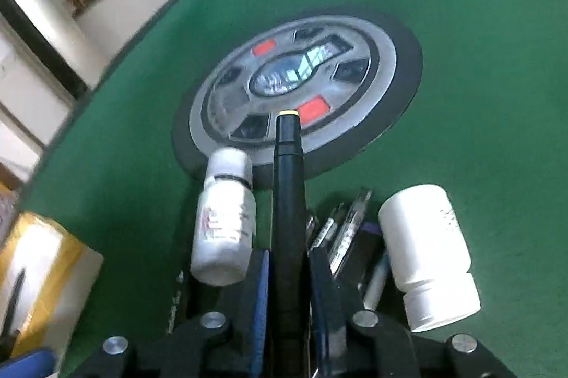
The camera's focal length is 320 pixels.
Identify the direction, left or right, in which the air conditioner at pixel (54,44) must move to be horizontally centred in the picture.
Right
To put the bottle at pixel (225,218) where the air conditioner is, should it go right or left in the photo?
Left
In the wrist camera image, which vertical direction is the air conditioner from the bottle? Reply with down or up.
Up
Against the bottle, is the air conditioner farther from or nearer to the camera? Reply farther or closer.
Farther
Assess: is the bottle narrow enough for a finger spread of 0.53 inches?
No
